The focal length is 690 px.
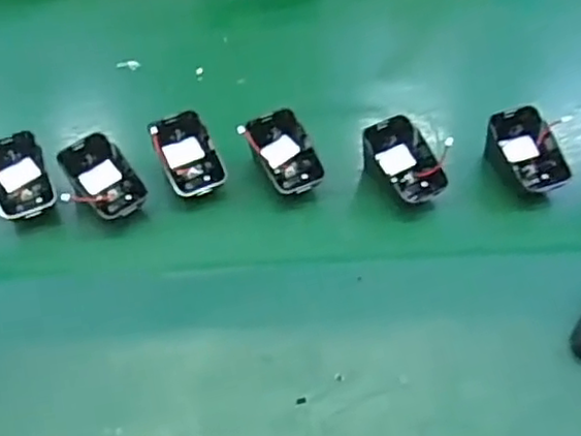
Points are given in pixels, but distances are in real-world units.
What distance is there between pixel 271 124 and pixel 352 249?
118mm

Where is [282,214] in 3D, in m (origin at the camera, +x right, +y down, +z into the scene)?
(-0.007, -0.003, 0.529)

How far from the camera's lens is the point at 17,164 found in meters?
0.52

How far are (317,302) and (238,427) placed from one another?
0.336 feet

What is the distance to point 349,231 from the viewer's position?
519 millimetres

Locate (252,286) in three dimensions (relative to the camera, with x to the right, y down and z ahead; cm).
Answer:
(-2.7, 4.9, 48.9)

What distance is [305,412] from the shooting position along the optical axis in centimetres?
42.1

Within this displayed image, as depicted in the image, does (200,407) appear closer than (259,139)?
Yes

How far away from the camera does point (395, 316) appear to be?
46.2 centimetres

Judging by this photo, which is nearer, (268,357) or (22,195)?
(268,357)

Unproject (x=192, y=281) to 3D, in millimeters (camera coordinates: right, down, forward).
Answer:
(-71, 46, 494)

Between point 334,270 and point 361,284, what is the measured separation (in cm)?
2.3

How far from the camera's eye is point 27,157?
0.53 metres

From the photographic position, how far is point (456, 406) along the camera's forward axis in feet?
1.40

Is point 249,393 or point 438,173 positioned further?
point 438,173

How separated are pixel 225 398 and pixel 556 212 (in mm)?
303

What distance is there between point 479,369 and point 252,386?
145 millimetres

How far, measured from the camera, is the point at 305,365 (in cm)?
44.0

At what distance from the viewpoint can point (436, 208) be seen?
0.55 meters

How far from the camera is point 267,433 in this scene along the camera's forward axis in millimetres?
413

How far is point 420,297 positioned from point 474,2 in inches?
17.37
